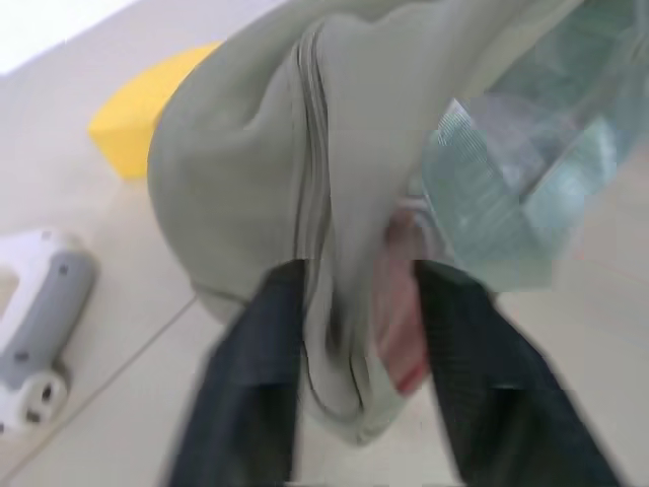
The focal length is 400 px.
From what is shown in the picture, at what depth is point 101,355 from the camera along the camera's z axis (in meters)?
0.219

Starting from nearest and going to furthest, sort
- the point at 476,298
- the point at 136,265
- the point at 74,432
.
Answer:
the point at 476,298, the point at 74,432, the point at 136,265

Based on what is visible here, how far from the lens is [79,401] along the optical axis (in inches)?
8.11

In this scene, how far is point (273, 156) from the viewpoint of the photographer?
0.109 metres

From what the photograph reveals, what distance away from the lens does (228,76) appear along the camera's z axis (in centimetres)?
11.9

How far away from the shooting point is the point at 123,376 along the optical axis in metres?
0.211

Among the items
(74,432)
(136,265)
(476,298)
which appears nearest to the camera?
(476,298)

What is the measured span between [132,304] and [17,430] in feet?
0.257

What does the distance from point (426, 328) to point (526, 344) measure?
0.063 feet

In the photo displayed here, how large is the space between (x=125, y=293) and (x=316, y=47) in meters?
0.201

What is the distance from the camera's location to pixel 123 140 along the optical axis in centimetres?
27.3

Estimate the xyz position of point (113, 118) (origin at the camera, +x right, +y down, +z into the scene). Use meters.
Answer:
(-0.144, -0.086, 0.270)

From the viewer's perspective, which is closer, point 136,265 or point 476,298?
point 476,298

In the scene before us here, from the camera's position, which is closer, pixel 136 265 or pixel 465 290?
pixel 465 290

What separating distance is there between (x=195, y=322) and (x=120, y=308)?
0.050 meters

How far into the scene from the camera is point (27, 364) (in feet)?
0.652

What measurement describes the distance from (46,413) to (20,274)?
8.3cm

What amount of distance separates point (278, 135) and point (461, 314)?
0.066 meters

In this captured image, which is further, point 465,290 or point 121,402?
point 121,402

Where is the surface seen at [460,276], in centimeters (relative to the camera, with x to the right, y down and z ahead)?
(2.9, 0.7, 8.6)

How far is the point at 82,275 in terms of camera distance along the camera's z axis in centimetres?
23.7

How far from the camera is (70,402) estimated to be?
0.676 feet

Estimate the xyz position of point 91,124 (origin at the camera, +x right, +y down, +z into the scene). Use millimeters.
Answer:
(-159, -82, 270)
